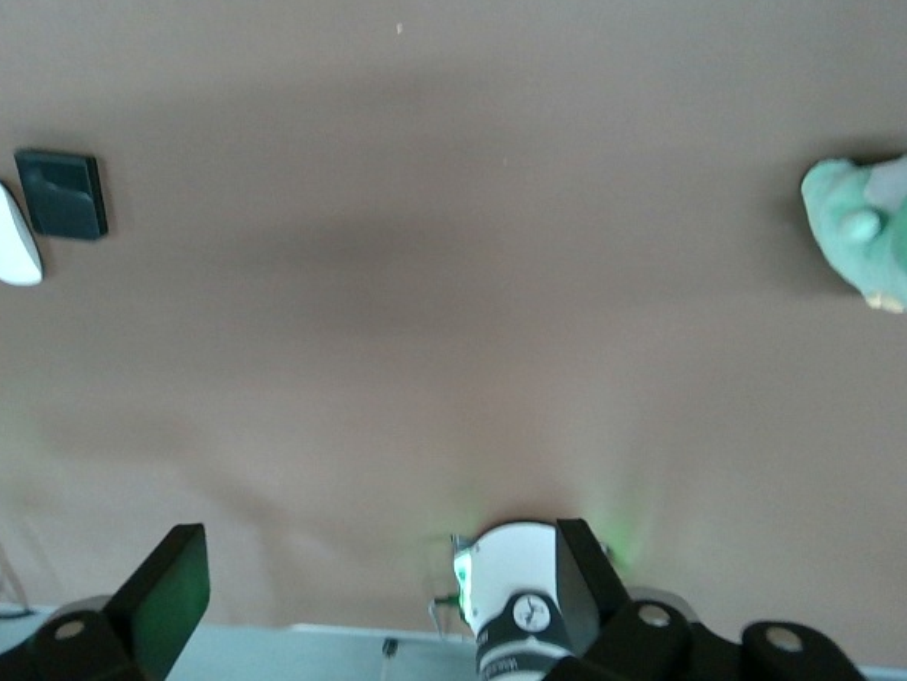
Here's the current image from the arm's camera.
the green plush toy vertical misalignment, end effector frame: 0.110 meters up
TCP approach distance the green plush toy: 0.265 meters
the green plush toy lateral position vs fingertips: 0.322 meters right
